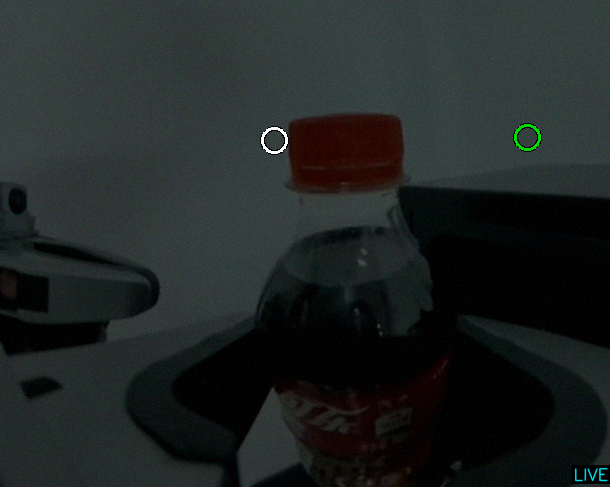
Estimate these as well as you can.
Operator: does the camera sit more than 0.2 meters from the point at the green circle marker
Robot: Yes
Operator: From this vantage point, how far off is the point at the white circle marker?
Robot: 0.49 meters
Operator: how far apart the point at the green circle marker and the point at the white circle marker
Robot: 0.48 meters
